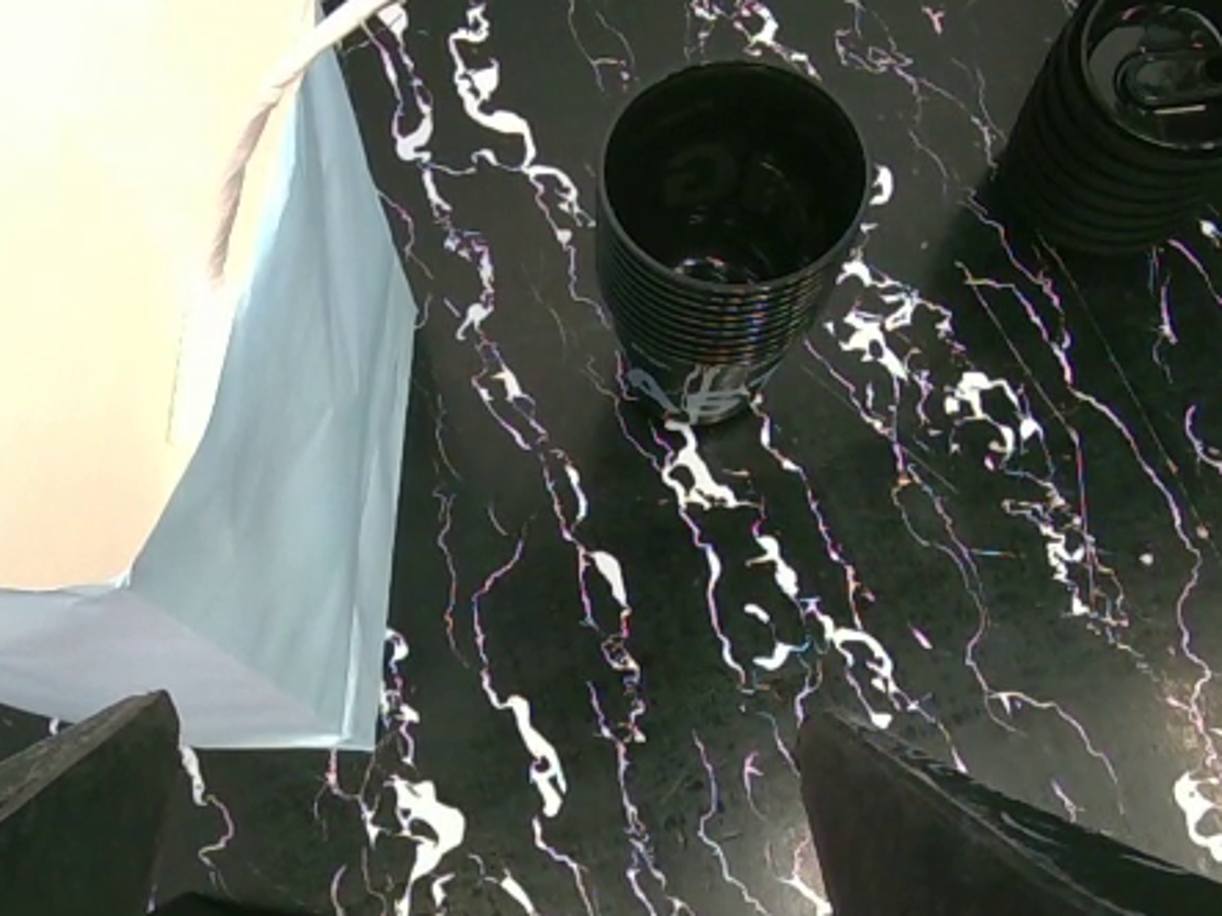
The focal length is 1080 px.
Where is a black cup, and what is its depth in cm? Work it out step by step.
Position in the image: (732, 166)
Opposite edges: (632, 388), (790, 72)
Apparent size = sqrt((790 - 632)^2 + (388 - 72)^2) = 353 px
True size ≈ 13.5 cm
Distance from the camera = focal length * true size / apparent size = 1080 * 13.5 / 353 = 41.3 cm
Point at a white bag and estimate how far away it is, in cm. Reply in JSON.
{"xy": [15, 415], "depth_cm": 38.2}
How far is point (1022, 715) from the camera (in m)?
0.444
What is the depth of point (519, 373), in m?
0.497
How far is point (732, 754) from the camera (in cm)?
44.9
